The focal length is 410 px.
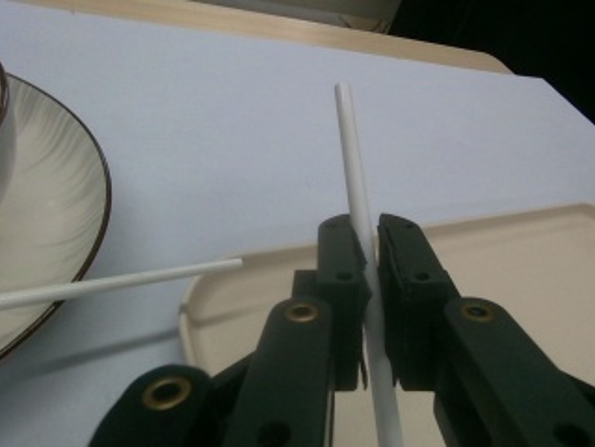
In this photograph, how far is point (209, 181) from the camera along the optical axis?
239mm

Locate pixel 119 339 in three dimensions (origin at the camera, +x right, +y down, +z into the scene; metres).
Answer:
(-0.071, 0.047, 0.168)

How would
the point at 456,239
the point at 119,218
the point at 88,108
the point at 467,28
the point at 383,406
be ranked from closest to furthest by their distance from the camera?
1. the point at 383,406
2. the point at 119,218
3. the point at 88,108
4. the point at 456,239
5. the point at 467,28

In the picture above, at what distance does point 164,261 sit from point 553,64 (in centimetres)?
124.9

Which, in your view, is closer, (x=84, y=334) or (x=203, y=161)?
(x=84, y=334)

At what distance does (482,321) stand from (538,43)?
1.336m

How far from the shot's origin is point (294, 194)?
254 mm

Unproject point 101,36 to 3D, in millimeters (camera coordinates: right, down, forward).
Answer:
(-140, -134, 297)

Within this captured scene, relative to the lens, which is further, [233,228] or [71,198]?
[233,228]

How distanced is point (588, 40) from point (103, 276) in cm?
124.6

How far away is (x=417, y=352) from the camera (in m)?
0.077

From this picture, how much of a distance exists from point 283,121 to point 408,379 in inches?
9.69

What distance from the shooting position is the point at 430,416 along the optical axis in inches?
7.16

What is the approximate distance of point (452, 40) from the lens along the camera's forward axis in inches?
54.19

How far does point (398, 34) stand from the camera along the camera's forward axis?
1374 millimetres

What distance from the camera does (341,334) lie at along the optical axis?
3.08 inches

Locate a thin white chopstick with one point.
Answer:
(356, 177)

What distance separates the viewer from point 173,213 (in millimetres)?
217
